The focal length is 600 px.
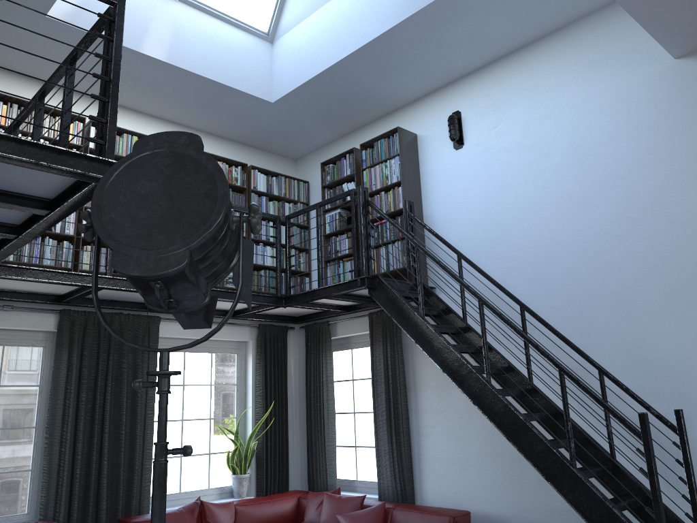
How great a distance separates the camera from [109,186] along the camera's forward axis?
4.44 feet

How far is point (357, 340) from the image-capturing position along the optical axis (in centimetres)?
659

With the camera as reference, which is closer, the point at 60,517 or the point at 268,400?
the point at 60,517

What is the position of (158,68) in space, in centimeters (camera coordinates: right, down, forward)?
(-175, -156, 556)

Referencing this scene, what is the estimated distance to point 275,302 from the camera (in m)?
5.86

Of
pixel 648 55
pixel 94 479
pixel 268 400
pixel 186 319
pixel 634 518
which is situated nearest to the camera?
pixel 186 319

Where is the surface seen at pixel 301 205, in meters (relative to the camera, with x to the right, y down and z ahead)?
(-0.57, -0.38, 7.27)

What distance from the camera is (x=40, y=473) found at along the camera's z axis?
507 cm

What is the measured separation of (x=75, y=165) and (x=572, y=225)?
3746 millimetres

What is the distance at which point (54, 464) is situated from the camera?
196 inches

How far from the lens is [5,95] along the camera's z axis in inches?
204

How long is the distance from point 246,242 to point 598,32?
4342mm

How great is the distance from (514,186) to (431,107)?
1378mm

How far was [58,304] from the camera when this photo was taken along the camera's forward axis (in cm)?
534

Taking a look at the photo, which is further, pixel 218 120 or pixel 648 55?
pixel 218 120

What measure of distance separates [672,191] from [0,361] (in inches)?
216

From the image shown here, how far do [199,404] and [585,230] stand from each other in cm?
411

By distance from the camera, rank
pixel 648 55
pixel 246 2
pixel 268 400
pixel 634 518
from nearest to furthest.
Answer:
1. pixel 634 518
2. pixel 648 55
3. pixel 246 2
4. pixel 268 400

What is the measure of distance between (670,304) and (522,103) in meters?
2.14

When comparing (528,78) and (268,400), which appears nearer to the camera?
(528,78)

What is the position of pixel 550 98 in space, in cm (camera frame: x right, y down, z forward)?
(173, -119, 517)

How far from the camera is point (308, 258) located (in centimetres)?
719

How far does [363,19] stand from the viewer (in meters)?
5.39
